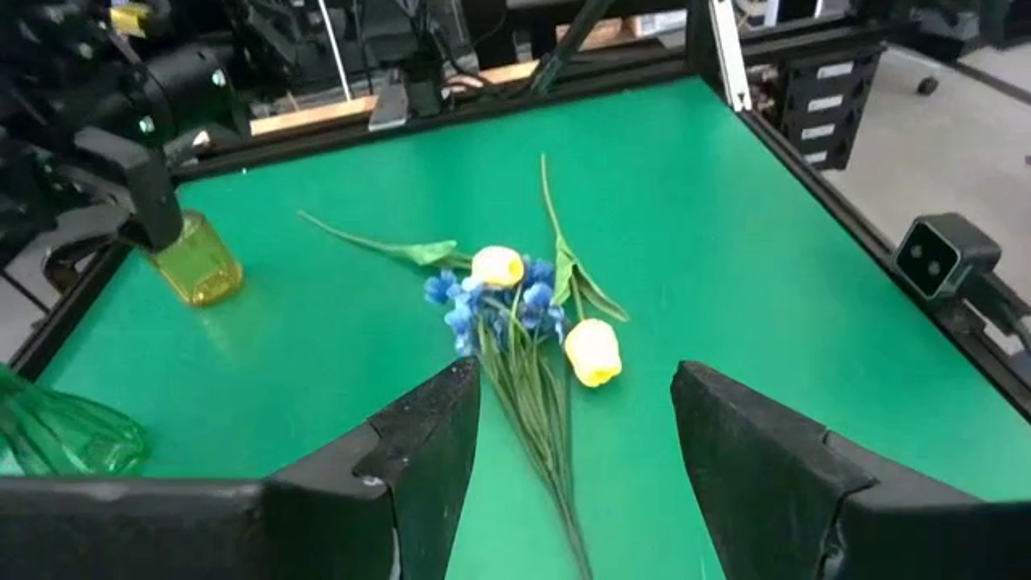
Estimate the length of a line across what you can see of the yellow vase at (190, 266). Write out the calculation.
Physical span ≈ 6.2 cm
Endpoints: (169, 284), (222, 241)
Span in pixels = √((222 − 169)² + (284 − 241)²) = 68 px
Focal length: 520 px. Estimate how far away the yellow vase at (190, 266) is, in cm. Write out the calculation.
Depth = focal length × physical span / span in pixels = 520 × 6.2 / 68 = 47.4 cm
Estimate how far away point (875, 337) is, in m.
0.363
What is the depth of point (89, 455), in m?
0.360
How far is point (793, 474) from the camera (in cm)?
6.5
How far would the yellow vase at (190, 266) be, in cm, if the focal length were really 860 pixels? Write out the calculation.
Depth = focal length × physical span / span in pixels = 860 × 6.2 / 68 = 78.4 cm
